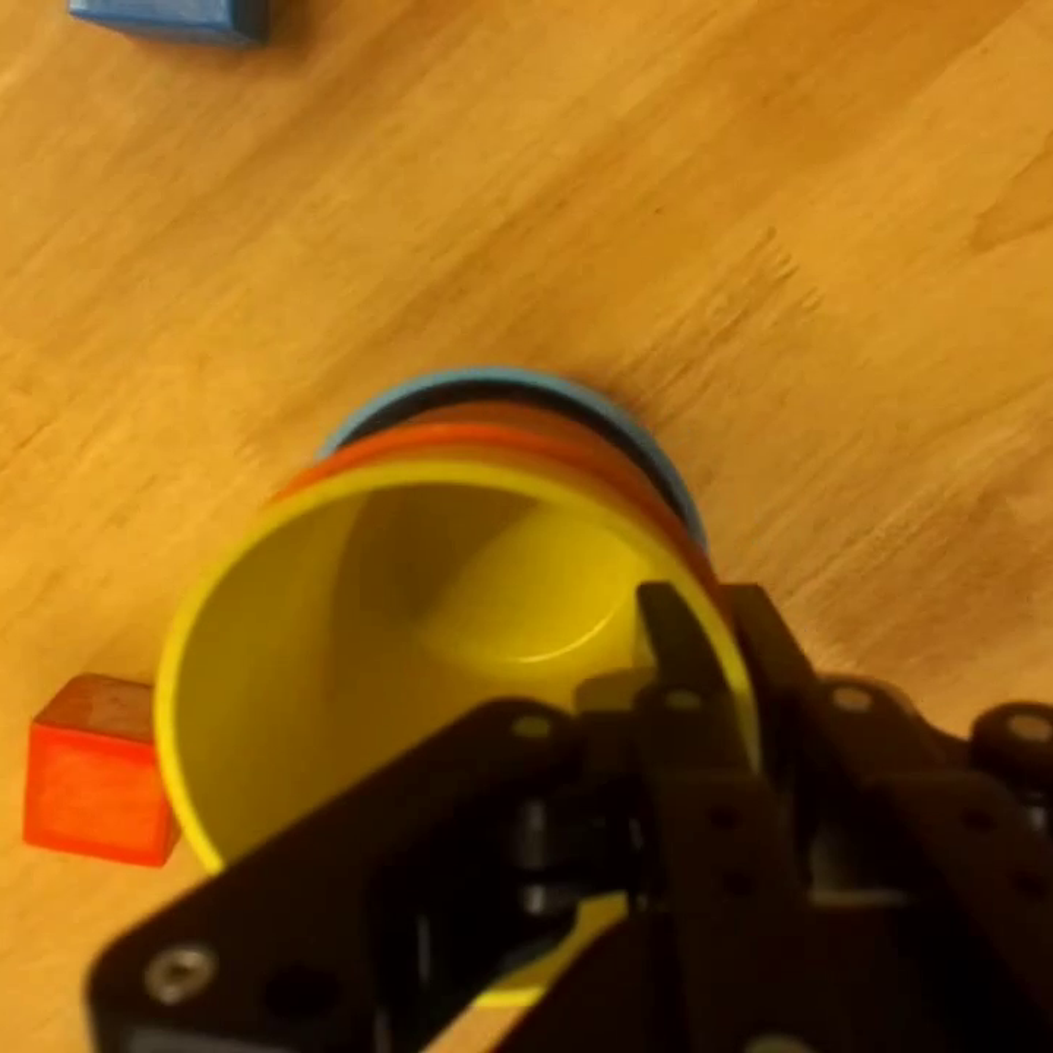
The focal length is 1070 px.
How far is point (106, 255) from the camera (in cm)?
25.9
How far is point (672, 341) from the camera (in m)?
0.26
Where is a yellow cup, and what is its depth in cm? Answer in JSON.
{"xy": [419, 594], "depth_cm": 23.3}
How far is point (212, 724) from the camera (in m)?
0.17
